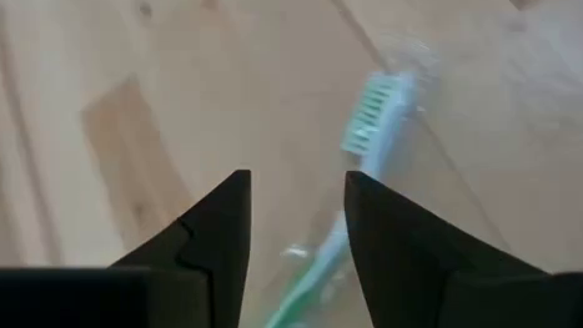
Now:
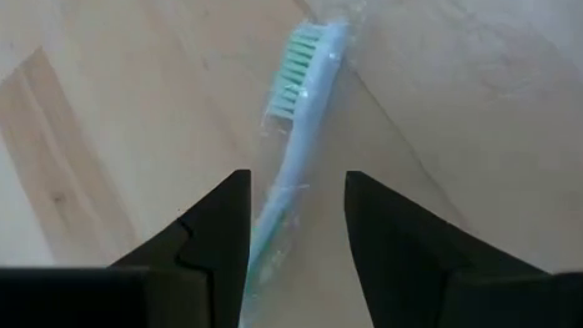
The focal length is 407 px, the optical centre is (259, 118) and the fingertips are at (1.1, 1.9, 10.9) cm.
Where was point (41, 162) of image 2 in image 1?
[125, 175]
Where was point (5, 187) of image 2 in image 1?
[89, 196]
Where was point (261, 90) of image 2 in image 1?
[337, 129]
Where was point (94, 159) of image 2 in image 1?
[174, 176]
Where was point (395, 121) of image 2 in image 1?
[456, 165]
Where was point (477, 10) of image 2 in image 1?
[535, 73]
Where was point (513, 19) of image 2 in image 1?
[568, 83]
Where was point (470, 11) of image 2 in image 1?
[529, 73]
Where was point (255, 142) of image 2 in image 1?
[329, 174]
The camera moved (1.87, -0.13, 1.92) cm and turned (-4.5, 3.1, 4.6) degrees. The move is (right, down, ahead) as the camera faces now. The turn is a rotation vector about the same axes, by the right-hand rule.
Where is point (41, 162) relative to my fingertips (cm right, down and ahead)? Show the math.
In image 1: (125, 175)
Lens distortion: small
With the camera's turn undone = (125, 175) rotated by (4.5, -3.1, -4.6) degrees = (105, 155)
Shift in x = 105 - 41 = 64 px
Pixels from centre = 105 - 259 = -154 px
Depth = (focal length × move right - pixels from centre × move ahead) / shift = (407 × 1.87 - (-154) × 1.92) / 64 = (761.09 - (-295.68)) / 64 = 1056.77 / 64 = 16.5 cm
Right of the camera = (x - centre x) × depth / focal length = (41 - 259) × 16.5 / 407 = -8.8 cm
Down from the camera = (y - centre y) × depth / focal length = (162 - 118) × 16.5 / 407 = 1.8 cm
From the fingertips = (right, down, depth) - fingertips = (-8.8, 1.8, 16.5) - (1.1, 1.9, 10.9) = (-9.9, -0.1, 5.6) cm
If I closed now, would that point be between the fingertips? no
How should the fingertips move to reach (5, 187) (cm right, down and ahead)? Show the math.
In image 1: (89, 196)
Lens distortion: small
With the camera's turn undone = (89, 196) rotated by (4.5, -3.1, -4.6) degrees = (71, 179)
Shift in x = 71 - 5 = 66 px
Pixels from centre = 71 - 259 = -188 px
Depth = (focal length × move right - pixels from centre × move ahead) / shift = (407 × 1.87 - (-188) × 1.92) / 66 = (761.09 - (-360.96)) / 66 = 1122.05 / 66 = 17.0 cm
Right of the camera = (x - centre x) × depth / focal length = (5 - 259) × 17.0 / 407 = -10.6 cm
Down from the camera = (y - centre y) × depth / focal length = (187 - 118) × 17.0 / 407 = 2.9 cm
From the fingertips = (right, down, depth) - fingertips = (-10.6, 2.9, 17.0) - (1.1, 1.9, 10.9) = (-11.7, 1.0, 6.1) cm
If I closed now, would that point be between the fingertips? no
